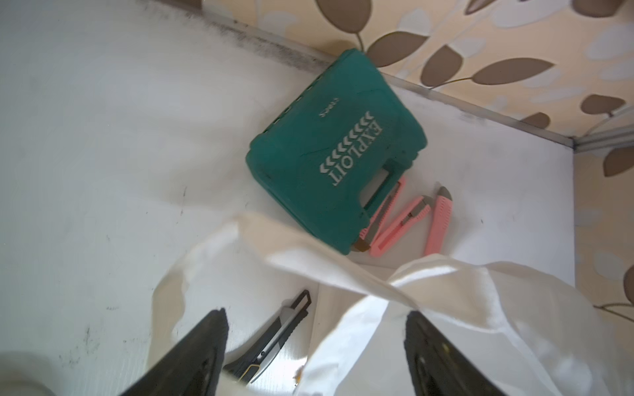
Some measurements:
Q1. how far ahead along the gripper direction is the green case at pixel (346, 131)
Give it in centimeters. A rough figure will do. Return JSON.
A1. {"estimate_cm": 26}

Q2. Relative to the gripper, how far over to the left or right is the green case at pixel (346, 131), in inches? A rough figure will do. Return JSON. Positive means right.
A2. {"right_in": 2}

